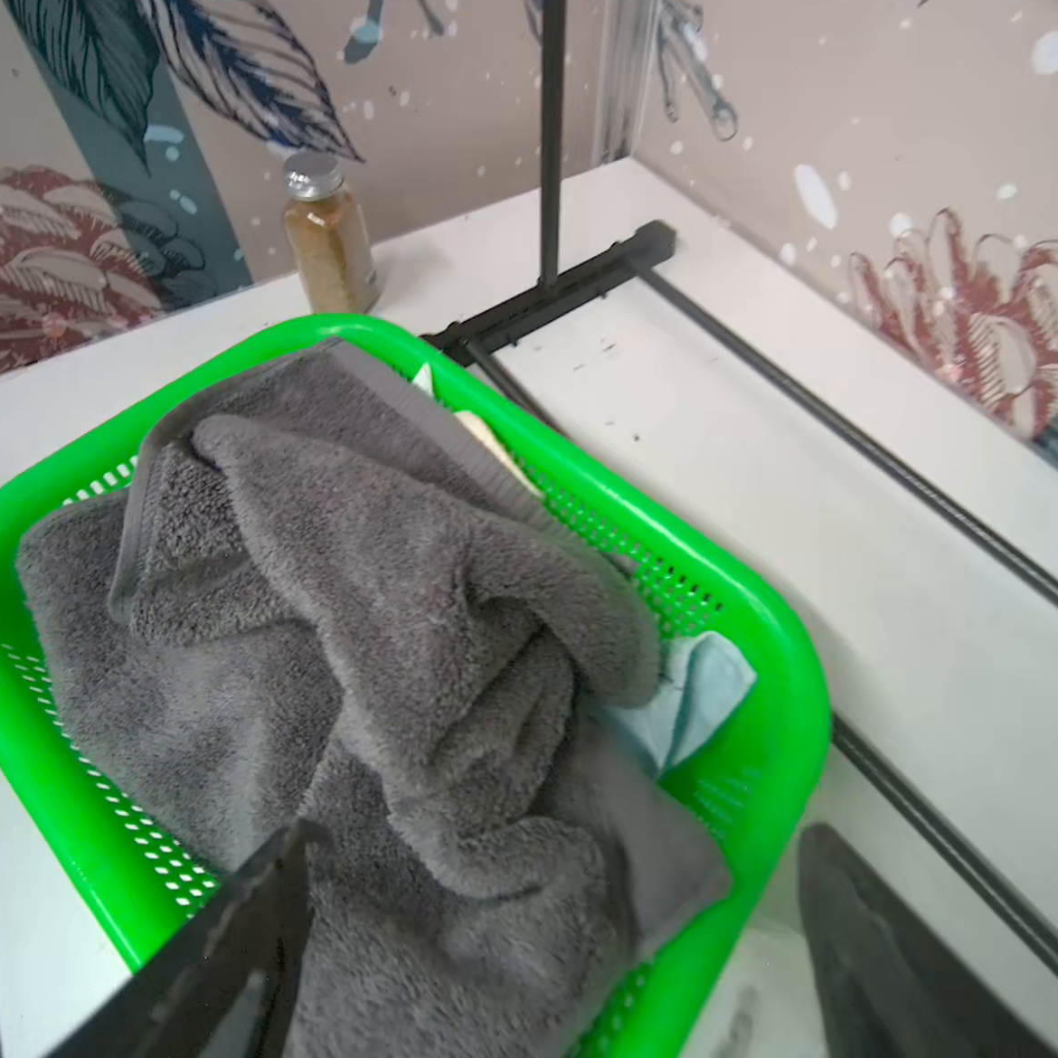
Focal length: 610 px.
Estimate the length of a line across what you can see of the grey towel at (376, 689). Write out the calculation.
Physical span ≈ 29.6 cm
Edges: (181, 404), (598, 1012)
Span in the image = sqrt((598 - 181)^2 + (1012 - 404)^2) = 737 px
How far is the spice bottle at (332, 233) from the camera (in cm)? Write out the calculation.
Physical span ≈ 6.1 cm
Edges: (289, 244), (366, 225)
Span in the image = sqrt((366 - 289)^2 + (244 - 225)^2) = 79 px
Distance from the camera = focal length * physical span / span in the image = 610 * 6.1 / 79 = 47.1 cm
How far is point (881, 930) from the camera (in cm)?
7.2
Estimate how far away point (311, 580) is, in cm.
21.4
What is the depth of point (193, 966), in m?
0.067
